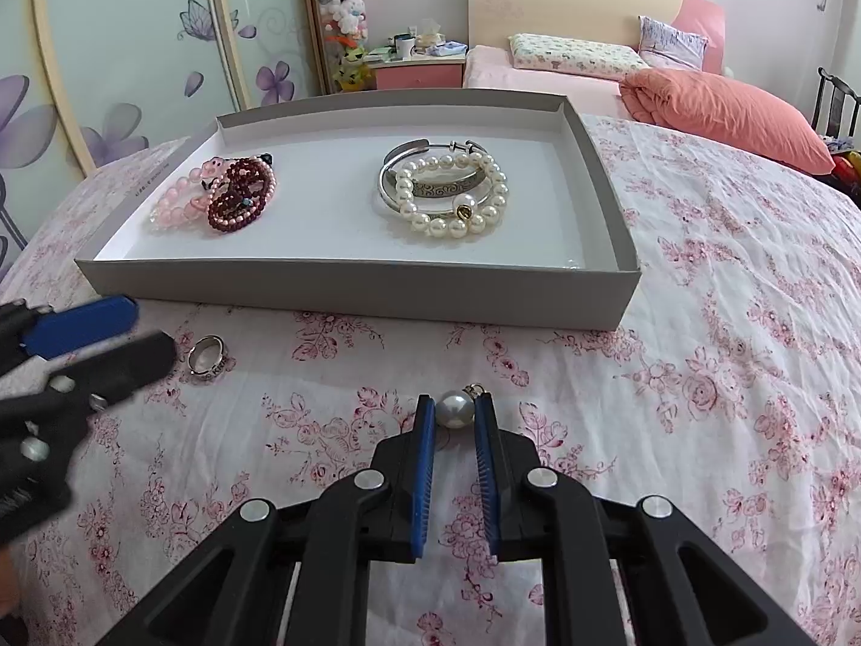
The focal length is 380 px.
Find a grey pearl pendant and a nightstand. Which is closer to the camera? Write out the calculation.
Grey pearl pendant: pixel (457, 408), depth ≈ 12.0 cm
Nightstand: pixel (420, 70), depth ≈ 154.8 cm
Depths: 12.0 < 154.8
Closer to the camera: grey pearl pendant
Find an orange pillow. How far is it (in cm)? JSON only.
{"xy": [720, 109], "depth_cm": 73.9}
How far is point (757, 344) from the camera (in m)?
0.140
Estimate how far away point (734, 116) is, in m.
0.731
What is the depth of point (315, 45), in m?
1.646
